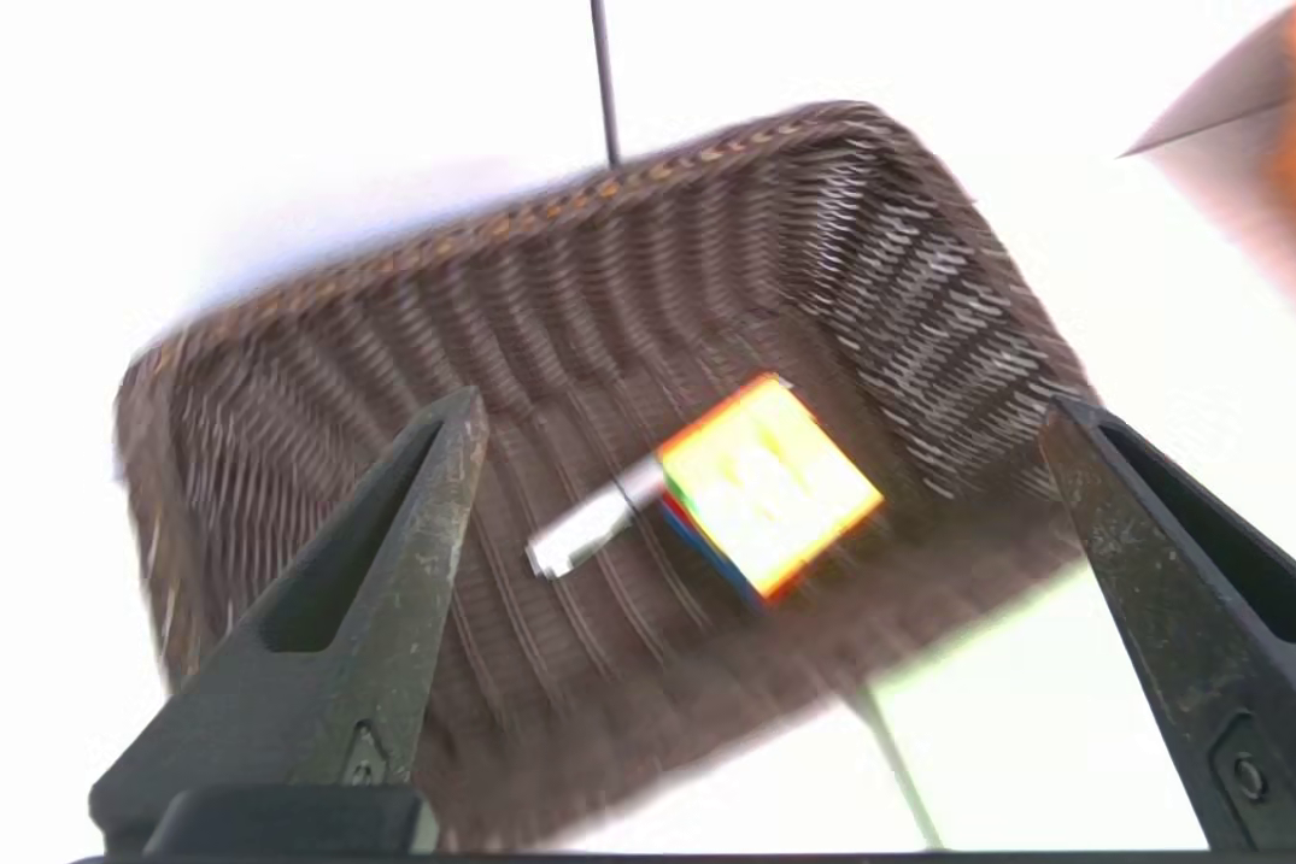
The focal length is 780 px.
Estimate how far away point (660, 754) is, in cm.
21.7
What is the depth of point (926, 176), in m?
0.296
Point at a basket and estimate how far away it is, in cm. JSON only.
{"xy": [784, 251], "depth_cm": 35.5}
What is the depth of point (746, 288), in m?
0.371
